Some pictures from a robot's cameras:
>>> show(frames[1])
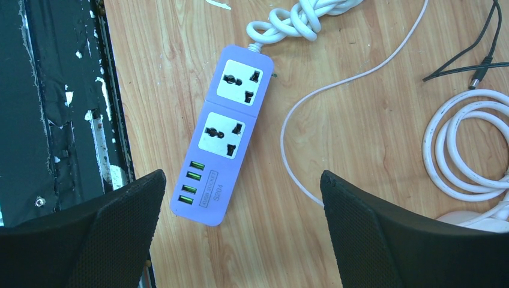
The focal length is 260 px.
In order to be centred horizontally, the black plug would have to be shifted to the left.
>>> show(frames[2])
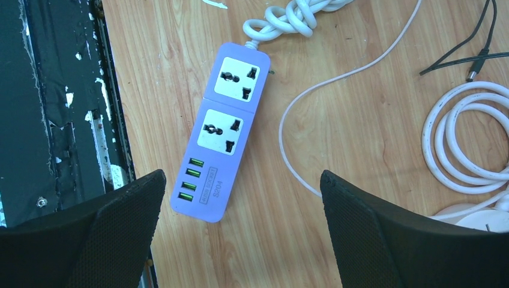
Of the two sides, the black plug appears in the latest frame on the right.
